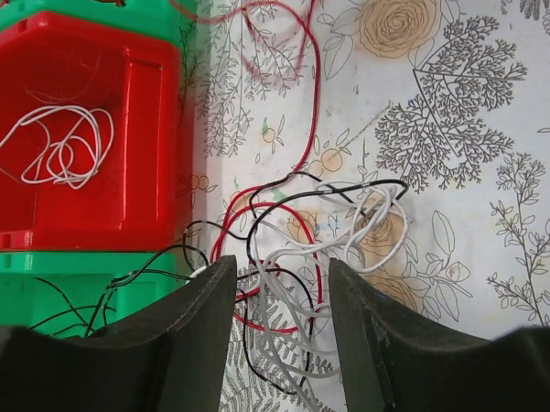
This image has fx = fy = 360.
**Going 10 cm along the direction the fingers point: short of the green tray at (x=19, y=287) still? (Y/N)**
N

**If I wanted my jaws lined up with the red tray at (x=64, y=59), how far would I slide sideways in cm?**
left by 12.8

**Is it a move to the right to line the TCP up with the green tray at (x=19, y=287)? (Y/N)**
N

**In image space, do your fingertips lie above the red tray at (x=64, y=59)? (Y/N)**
N

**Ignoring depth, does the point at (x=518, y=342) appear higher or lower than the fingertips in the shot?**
lower

